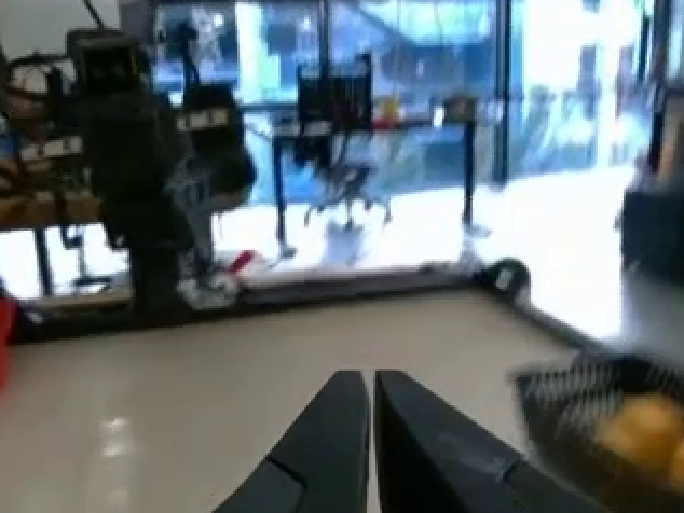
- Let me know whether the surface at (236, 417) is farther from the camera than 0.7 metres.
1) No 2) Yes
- 1
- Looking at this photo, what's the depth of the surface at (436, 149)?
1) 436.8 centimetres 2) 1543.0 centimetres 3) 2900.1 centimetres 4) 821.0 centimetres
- 1
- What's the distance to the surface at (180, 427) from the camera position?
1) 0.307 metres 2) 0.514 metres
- 2
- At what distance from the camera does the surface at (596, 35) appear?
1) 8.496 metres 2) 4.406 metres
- 2
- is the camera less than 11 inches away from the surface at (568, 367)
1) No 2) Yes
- 1
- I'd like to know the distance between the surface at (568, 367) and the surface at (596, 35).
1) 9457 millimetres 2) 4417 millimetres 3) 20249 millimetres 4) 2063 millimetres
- 2
